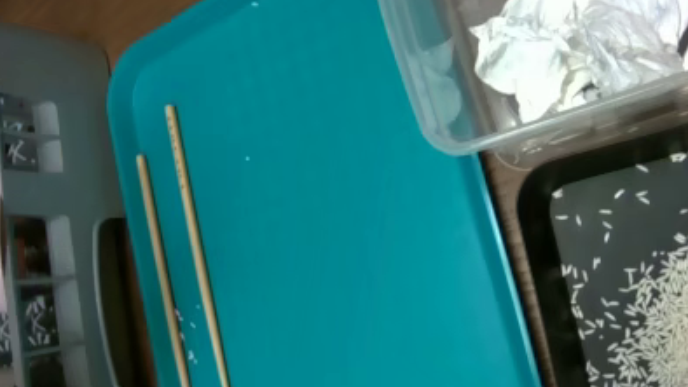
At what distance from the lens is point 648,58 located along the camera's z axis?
10.19 inches

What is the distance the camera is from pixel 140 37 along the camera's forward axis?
20.49 inches

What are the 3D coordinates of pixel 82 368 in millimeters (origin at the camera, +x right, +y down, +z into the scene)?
(-201, 136, 447)

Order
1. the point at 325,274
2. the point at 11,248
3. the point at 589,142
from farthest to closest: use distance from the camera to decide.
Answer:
the point at 11,248 → the point at 325,274 → the point at 589,142

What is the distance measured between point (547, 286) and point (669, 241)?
69mm

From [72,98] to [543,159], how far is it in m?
0.391

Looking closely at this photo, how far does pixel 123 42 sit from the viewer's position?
1.749 feet

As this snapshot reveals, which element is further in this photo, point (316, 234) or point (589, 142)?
point (316, 234)

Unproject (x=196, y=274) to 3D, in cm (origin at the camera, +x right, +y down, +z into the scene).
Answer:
(-11.7, 6.6, 46.3)

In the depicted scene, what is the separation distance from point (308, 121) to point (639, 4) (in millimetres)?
227

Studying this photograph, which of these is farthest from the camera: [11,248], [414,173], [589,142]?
[11,248]

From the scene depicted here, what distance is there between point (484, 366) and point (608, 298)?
0.277 feet

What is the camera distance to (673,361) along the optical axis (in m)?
0.282

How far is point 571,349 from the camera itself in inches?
12.13

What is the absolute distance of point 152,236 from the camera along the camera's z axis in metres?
0.486

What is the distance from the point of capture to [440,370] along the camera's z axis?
0.350 metres

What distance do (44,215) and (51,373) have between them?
0.121m

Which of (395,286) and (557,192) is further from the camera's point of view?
(395,286)

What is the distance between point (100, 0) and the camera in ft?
1.815

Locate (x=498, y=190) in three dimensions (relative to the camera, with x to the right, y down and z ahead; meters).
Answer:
(0.094, -0.001, 0.337)

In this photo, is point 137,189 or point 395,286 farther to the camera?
point 137,189

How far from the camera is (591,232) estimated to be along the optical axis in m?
0.309

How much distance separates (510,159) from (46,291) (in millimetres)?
362
